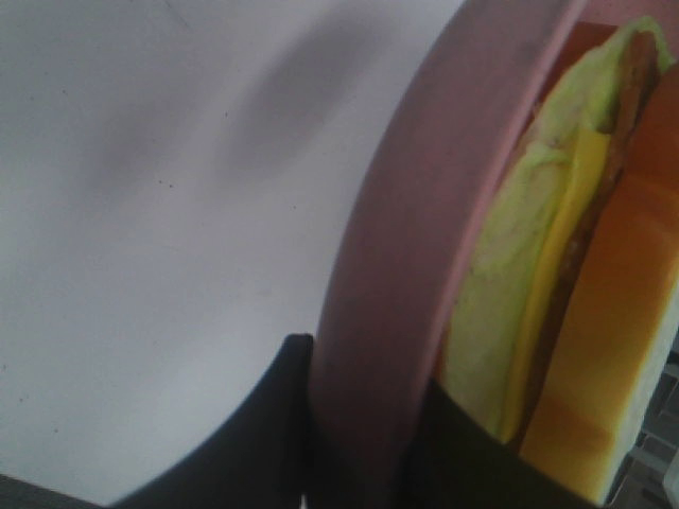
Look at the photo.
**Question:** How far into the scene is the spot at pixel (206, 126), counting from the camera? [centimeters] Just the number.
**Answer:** 21.7

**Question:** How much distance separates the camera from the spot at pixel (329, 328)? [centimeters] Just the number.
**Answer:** 7.9

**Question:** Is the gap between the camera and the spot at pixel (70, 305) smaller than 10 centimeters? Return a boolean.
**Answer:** False

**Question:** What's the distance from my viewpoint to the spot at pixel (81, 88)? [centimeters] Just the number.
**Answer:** 18.3

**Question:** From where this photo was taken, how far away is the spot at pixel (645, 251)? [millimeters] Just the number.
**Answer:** 117

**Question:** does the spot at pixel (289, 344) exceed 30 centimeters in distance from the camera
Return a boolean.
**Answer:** False

